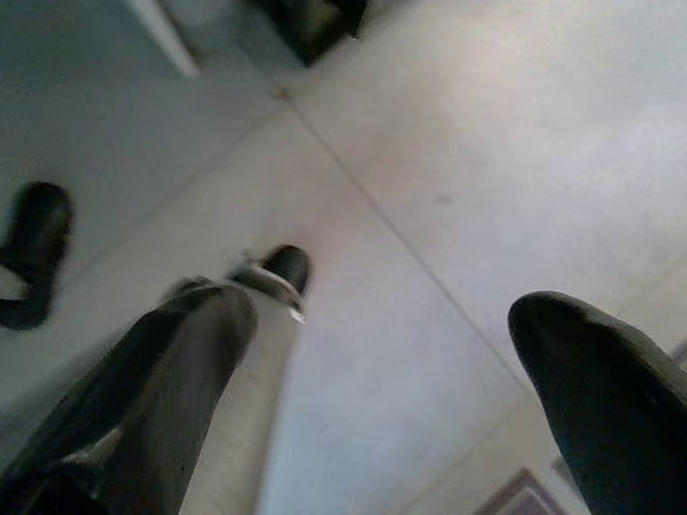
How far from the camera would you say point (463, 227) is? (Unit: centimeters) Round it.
Roughly 61 centimeters
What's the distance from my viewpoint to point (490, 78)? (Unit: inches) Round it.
Roughly 23 inches
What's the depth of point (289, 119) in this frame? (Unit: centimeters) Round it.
Roughly 59 centimeters
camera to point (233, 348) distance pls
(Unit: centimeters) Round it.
Roughly 10 centimeters
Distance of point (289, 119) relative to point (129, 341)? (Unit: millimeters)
Roughly 552 millimeters
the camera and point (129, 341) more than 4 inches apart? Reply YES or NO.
NO
